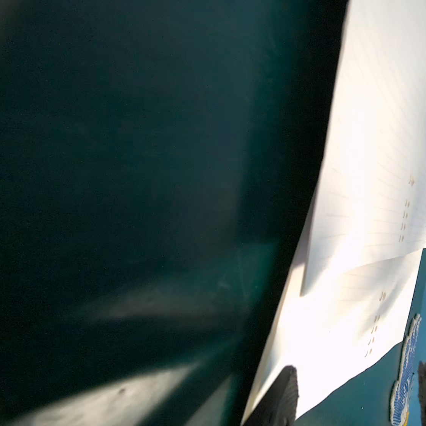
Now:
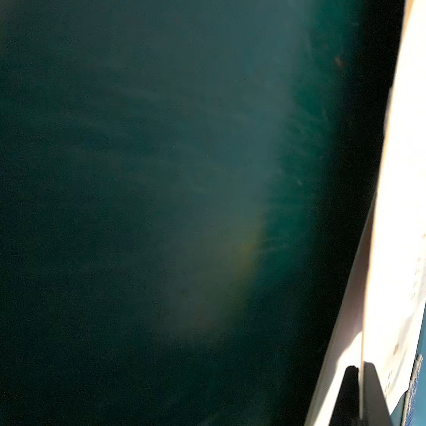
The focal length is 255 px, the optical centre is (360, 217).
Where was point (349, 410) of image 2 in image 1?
moved
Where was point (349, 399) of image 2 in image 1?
moved
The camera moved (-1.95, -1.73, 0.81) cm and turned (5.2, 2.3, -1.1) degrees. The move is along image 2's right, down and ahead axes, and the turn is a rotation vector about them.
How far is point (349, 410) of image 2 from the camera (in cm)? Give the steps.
Same point in image 1: it moved, so can't triangulate
Depth: about 6.9 cm
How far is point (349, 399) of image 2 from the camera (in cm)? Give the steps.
Same point in image 1: it moved, so can't triangulate
Depth: about 7.3 cm
